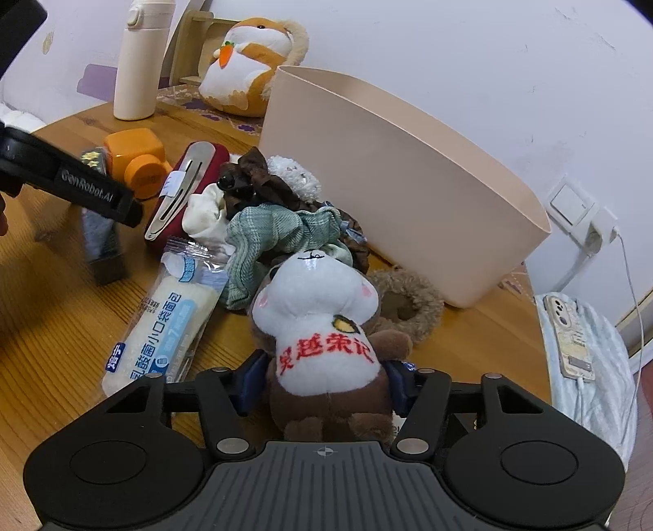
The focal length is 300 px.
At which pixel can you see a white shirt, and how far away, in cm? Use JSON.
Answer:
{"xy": [323, 343], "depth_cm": 10.6}

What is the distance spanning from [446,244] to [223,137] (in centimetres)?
29.6

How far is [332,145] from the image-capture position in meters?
0.228

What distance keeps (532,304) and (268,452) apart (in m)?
0.427

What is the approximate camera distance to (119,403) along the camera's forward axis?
6.6 cm

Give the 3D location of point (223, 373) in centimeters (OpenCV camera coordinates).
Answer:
(-3.5, 2.9, 9.5)

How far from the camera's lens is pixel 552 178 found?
40.5 cm

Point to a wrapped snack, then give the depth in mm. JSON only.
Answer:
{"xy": [163, 319], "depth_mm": 139}

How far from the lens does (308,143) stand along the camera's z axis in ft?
0.781

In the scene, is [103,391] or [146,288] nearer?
[103,391]

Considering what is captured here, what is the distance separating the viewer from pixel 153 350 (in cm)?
12.7

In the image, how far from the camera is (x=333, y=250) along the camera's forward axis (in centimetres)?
18.6

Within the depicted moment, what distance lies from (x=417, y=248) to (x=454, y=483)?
21.7cm

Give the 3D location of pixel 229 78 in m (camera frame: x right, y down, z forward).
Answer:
(-0.133, -0.282, 0.329)

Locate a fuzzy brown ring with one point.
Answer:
(408,302)

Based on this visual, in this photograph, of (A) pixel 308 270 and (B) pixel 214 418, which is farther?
(A) pixel 308 270

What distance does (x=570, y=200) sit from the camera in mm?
406

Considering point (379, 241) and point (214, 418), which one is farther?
point (379, 241)

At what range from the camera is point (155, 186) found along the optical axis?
216mm

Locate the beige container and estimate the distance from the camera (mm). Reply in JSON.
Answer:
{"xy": [392, 184], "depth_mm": 220}

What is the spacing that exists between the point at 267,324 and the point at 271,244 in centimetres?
5.1
